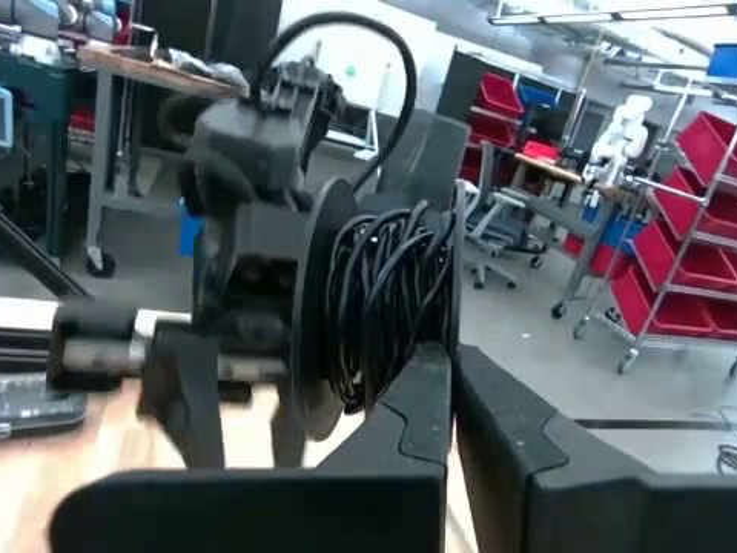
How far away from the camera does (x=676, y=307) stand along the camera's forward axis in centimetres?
297.6

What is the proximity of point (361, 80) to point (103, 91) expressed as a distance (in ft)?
9.983

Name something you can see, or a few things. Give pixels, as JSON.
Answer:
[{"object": "bundled black cord", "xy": [390, 300]}]

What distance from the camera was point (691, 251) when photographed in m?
2.840

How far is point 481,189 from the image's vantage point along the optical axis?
11.903 ft

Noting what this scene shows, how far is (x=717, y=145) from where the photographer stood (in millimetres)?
2551

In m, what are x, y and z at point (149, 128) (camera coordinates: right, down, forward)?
(-1.377, -0.937, 3.242)

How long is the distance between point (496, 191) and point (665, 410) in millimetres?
1938

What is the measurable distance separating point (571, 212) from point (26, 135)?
3.390 metres

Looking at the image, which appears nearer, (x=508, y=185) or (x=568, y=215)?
(x=568, y=215)

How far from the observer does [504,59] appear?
5.260 m

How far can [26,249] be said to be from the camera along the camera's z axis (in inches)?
22.26

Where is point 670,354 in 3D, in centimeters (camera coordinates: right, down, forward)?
(218.0, 56.1, 341.4)

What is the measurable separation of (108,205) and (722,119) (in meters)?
3.218

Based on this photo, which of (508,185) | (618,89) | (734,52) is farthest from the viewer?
(618,89)

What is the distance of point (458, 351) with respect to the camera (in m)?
0.100

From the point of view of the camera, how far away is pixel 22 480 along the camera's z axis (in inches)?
19.21

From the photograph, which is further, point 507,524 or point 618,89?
point 618,89
